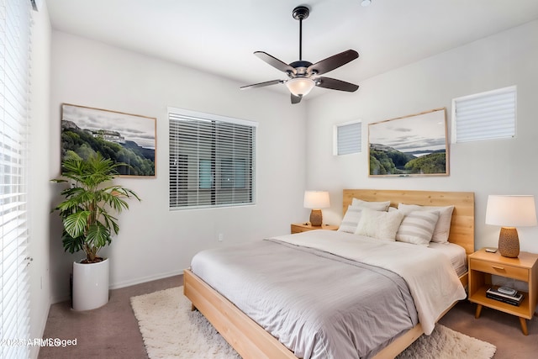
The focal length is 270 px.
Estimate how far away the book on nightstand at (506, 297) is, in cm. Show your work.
Endpoints: (486, 290), (522, 300)
Real size ≈ 33.7 cm
Size in pixels = √((522 - 486)² + (300 - 290)²) = 37 px
Distance = focal length · real size / size in pixels = 270 · 33.7 / 37 = 245.9 cm
